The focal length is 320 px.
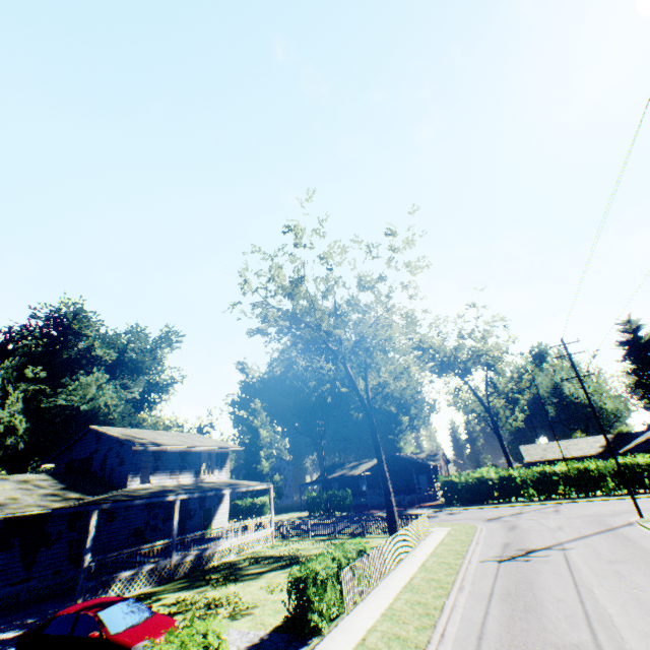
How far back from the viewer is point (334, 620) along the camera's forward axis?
11070 millimetres

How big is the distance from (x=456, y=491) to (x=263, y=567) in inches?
1035

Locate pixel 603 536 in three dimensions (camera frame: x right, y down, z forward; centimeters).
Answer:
(1484, 1127, 1730)

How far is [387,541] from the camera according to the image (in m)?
16.2

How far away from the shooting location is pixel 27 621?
14.7 meters

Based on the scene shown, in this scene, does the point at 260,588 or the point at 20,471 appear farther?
the point at 20,471

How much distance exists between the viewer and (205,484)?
26.0m

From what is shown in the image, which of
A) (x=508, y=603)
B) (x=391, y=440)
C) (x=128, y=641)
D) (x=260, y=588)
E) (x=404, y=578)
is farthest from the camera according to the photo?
(x=391, y=440)

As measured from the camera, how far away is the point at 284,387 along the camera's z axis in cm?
7212

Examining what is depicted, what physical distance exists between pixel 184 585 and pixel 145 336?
3941cm

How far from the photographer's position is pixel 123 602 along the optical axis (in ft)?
33.6

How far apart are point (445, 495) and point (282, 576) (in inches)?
1102

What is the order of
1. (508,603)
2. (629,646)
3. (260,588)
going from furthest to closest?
(260,588) > (508,603) > (629,646)

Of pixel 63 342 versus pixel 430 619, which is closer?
pixel 430 619

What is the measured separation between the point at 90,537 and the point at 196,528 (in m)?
12.5

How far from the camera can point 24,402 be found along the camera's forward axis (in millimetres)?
34625

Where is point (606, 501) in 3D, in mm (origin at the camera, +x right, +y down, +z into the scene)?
(24457, 15291, 28203)

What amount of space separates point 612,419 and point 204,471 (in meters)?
80.7

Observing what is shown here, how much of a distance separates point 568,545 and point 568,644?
35.5 ft

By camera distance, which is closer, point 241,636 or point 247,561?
point 241,636

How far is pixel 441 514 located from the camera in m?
31.7

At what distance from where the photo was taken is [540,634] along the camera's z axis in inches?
343

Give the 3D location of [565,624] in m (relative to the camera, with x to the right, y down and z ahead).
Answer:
(6.70, 8.35, 9.07)
